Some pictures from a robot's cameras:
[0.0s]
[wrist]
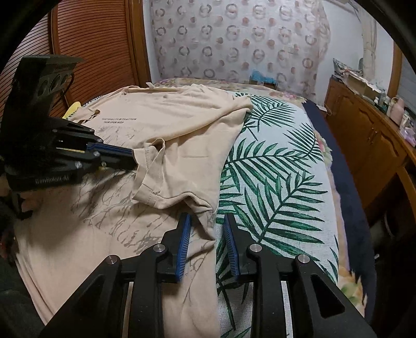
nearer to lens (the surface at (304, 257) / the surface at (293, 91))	The surface at (304, 257).
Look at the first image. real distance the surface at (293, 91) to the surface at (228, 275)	2.127 m.
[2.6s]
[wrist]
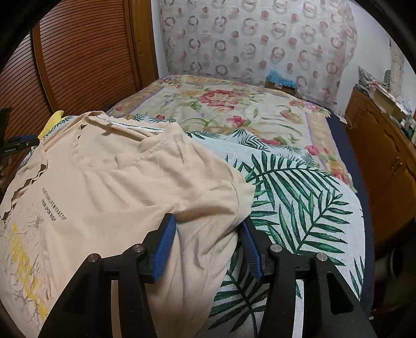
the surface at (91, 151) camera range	0.174 m.
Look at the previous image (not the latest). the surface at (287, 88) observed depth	1.575 m.
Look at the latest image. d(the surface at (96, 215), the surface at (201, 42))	1.943 m.
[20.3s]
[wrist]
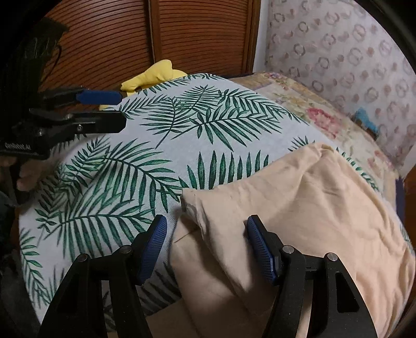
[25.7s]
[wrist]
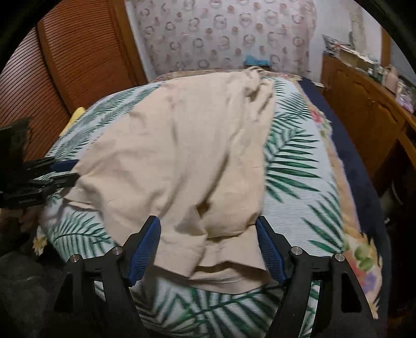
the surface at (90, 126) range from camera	0.340 m.
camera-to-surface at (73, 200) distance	0.142 m.
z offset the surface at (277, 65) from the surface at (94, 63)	0.792 m.
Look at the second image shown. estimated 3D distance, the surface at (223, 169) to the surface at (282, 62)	1.767 m.
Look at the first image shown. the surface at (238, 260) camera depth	0.073 m.
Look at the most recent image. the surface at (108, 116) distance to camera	0.349 m.
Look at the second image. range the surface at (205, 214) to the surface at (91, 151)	0.175 m.
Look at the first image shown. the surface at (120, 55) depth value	0.797 m.
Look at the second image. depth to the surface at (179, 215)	0.111 m.
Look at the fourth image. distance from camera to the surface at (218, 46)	1.465 m.
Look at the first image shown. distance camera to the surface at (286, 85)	1.553 m.
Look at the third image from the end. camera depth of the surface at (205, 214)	0.109 m.
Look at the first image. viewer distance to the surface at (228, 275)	0.102 m.
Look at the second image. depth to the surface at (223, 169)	0.132 m.
